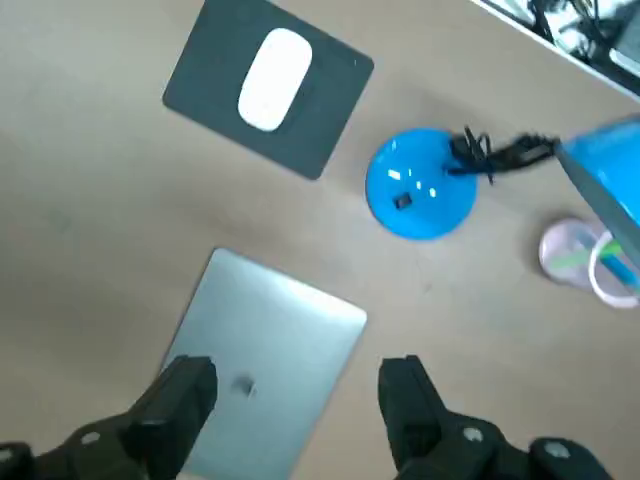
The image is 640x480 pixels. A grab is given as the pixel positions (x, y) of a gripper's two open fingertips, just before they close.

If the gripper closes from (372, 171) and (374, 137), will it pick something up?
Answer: No

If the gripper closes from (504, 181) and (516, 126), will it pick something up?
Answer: Yes

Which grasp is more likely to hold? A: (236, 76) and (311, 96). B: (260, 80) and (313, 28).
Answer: A

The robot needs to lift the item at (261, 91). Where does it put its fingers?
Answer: [[245, 66], [305, 98]]

